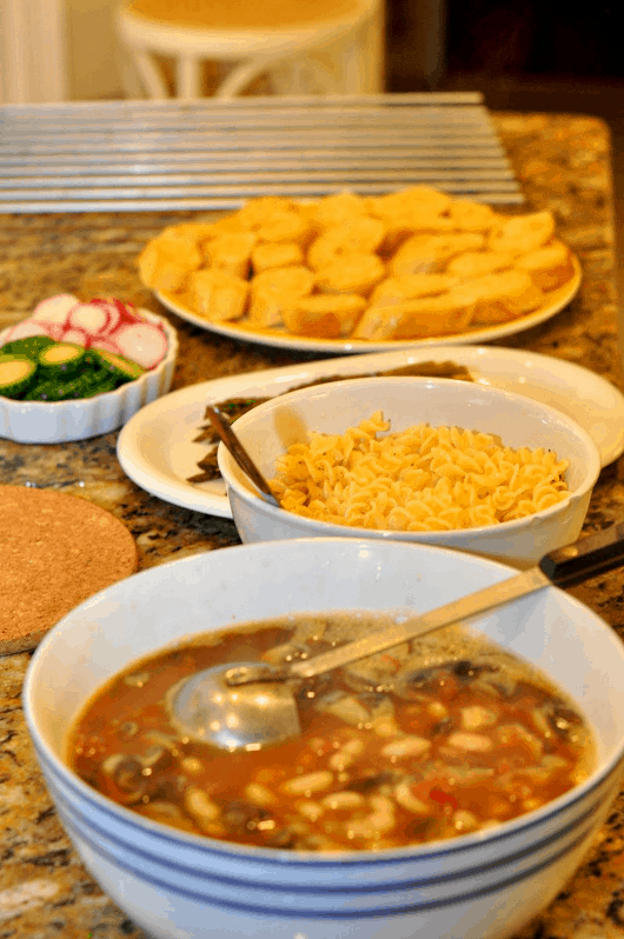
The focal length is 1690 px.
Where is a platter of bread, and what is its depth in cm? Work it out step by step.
Location: (364, 271)
Edges: (141, 271), (579, 271)
Span in pixels = 579 - 141 = 438 px
True span ≈ 33.0 cm
Depth = focal length · true span / span in pixels = 1690 · 33.0 / 438 = 127.3 cm
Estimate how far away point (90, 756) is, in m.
0.724
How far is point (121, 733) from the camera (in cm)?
73.6
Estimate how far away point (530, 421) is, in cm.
96.8
